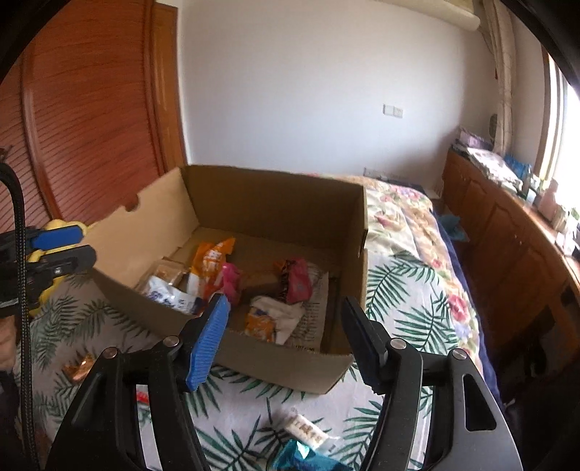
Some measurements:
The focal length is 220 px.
How much more remote from the camera is the surface at (309, 294) than the surface at (362, 219), in mm?
Answer: approx. 44 mm
How much more remote from the camera is the surface at (393, 151) than the surface at (99, 173), in mm?
Answer: approx. 963 mm
The surface at (426, 138) or the surface at (143, 169): which one is nearer the camera?
Answer: the surface at (143, 169)
What depth does the camera see the surface at (227, 94) at, in mm?
Answer: approx. 1637 mm
What's the spatial distance between the surface at (393, 151) and the surface at (143, 169), in mm?
Answer: approx. 1852 mm
Determine the distance from the surface at (309, 294) to the surface at (99, 173). (Unit: mm)
Answer: approx. 996 mm
